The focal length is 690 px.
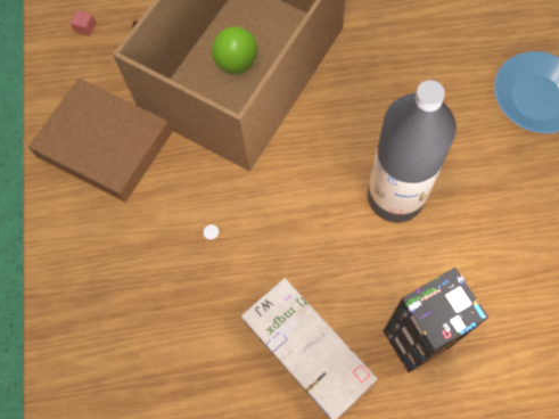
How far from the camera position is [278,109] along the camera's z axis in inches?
40.37

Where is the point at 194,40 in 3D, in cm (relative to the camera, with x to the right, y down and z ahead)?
(-13.8, -27.4, 111.7)

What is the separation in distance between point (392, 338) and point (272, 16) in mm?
568

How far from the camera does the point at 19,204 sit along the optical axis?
1.875m

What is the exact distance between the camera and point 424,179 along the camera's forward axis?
86.0 cm

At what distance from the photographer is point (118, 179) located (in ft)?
3.318

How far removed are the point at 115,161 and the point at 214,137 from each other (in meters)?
0.151

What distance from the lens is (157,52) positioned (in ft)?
3.376

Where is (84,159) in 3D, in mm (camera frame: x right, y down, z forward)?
(-284, -73, 1024)

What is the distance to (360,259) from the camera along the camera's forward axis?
3.271ft

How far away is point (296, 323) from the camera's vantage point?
3.056 feet

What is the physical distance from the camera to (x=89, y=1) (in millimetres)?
1169

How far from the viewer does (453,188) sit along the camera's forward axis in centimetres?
103.0

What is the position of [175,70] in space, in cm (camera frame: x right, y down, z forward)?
(-16.6, -22.4, 111.1)
